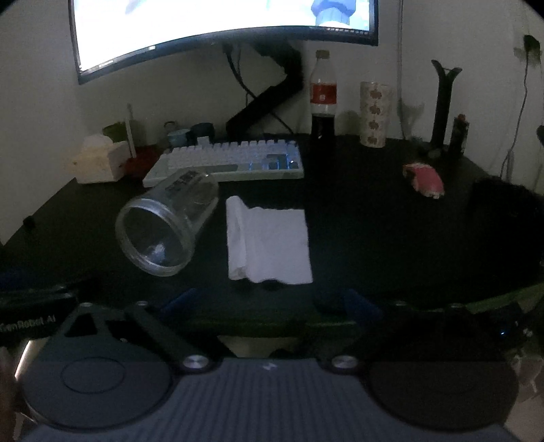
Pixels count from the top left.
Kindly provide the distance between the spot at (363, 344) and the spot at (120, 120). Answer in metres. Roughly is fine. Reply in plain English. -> Measured in 3D, the distance from the spot at (363, 344) to the spot at (120, 120) is 0.87 m.
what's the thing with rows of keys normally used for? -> it's a keyboard, used for typing on a computer.
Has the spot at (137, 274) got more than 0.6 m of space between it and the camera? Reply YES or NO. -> NO
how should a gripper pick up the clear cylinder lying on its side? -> gently, so it doesn't get crushed or roll away
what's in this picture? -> a dark desk with a keyboard, a folded white cloth, a clear plastic cylinder on its side, a bottle with a red label and a monitor on an arm, with black gripper parts in the foreground.
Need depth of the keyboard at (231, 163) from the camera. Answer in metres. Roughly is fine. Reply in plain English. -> The depth of the keyboard at (231, 163) is 0.48 m.
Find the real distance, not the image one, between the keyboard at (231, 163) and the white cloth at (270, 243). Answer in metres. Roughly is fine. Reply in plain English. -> The actual distance between the keyboard at (231, 163) and the white cloth at (270, 243) is close to 0.23 m.
